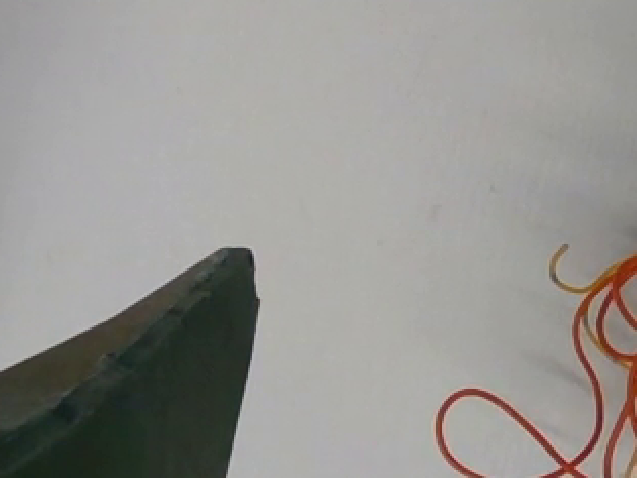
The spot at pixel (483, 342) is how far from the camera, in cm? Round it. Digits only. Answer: 29
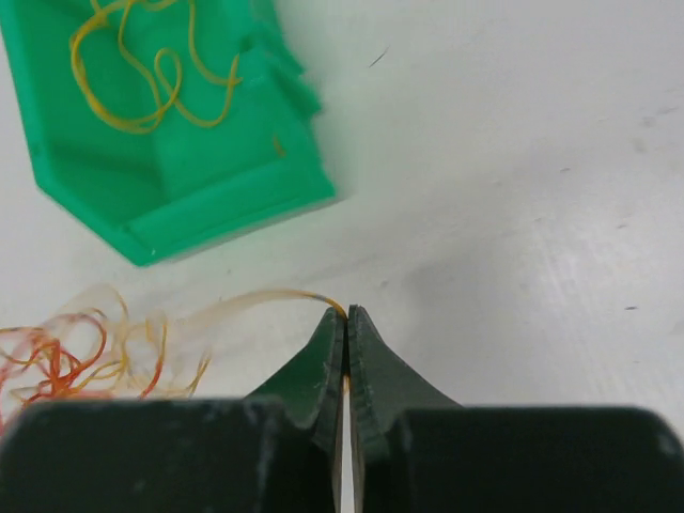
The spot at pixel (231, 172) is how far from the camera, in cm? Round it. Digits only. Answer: 27
